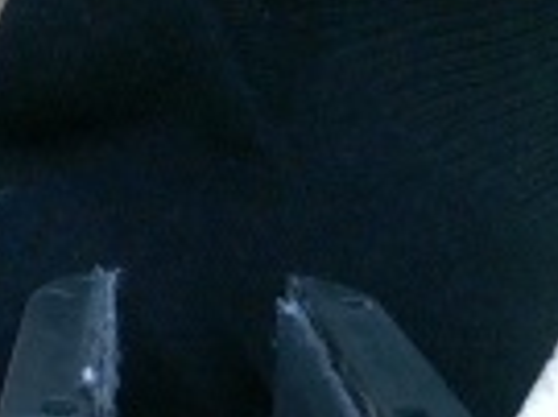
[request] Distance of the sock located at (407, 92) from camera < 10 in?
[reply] Yep
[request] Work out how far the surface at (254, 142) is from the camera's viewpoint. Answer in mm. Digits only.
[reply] 127
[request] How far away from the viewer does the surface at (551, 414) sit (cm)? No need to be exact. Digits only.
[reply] 12
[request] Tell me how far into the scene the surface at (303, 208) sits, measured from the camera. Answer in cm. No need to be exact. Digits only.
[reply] 12
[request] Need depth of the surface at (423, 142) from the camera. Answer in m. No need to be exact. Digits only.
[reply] 0.13
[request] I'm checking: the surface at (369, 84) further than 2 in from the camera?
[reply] Yep
